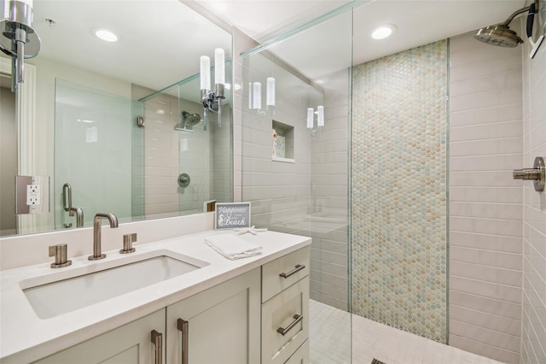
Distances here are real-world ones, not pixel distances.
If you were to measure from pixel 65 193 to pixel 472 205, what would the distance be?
8.18 ft

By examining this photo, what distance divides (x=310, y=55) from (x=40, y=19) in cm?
141

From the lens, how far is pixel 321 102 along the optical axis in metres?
1.60

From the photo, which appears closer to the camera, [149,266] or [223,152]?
[149,266]

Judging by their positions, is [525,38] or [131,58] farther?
[525,38]

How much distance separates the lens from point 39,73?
928 mm

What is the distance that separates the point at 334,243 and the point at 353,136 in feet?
4.10

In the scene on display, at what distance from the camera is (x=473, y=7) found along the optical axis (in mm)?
1514

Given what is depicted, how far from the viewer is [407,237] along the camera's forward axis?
2031mm

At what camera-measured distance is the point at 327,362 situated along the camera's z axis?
1.46m

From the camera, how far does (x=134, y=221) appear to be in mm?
1184

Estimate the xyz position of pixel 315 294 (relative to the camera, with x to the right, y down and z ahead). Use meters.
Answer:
(0.28, 0.73, 1.54)

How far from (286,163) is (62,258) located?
1324mm

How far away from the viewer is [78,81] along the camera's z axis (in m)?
1.03

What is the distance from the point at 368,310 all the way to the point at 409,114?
1.82 metres

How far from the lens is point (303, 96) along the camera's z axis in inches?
65.7

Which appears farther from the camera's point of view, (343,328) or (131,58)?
(343,328)

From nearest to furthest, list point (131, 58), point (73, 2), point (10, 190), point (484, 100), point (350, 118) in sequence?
point (10, 190) → point (73, 2) → point (131, 58) → point (350, 118) → point (484, 100)

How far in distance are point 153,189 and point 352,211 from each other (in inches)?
71.0

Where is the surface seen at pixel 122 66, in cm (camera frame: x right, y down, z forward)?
(-75, -58, 117)

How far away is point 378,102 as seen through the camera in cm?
222

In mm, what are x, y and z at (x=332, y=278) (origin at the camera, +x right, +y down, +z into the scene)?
(396, 647, 1577)

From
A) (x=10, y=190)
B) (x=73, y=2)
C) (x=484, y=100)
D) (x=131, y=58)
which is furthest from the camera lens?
(x=484, y=100)
